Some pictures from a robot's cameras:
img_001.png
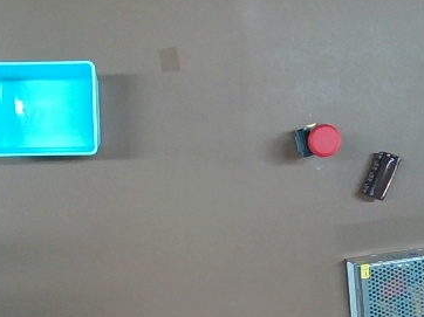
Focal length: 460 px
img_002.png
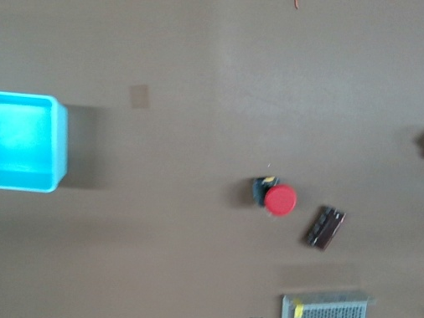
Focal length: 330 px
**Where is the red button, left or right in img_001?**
right

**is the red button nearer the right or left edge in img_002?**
right

